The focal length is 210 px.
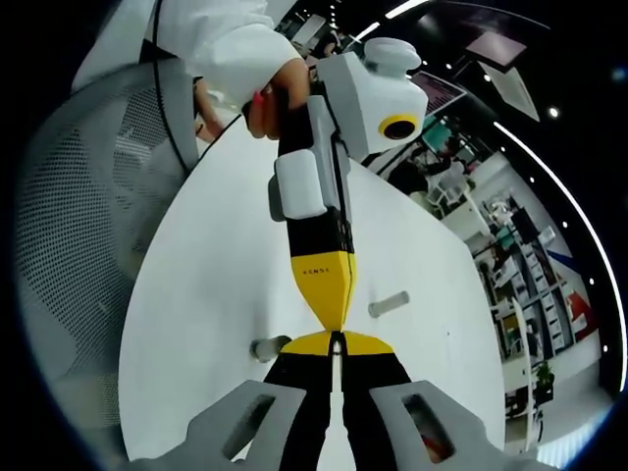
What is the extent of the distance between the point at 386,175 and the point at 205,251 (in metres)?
2.266

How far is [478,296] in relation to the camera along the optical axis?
696 millimetres

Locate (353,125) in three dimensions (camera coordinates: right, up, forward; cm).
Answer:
(1.8, 7.5, 12.0)

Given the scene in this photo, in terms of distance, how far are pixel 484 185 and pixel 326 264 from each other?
5.885 m

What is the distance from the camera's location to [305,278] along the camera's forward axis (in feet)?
0.336

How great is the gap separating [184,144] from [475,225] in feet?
12.547

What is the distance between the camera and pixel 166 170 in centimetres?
20.2

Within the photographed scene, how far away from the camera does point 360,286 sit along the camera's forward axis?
0.326 m

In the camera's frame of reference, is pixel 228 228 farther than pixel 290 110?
Yes

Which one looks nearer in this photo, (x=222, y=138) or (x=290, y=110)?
(x=290, y=110)

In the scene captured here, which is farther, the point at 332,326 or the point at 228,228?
the point at 228,228

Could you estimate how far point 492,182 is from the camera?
3991 mm

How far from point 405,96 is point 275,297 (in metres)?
0.232

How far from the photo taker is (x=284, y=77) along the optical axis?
0.351 ft

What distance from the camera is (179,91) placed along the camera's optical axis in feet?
0.511

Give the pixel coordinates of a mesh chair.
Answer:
(89,196)

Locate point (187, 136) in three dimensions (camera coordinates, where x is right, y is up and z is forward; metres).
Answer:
(-0.193, 0.145, 0.217)

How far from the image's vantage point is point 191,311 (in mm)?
168
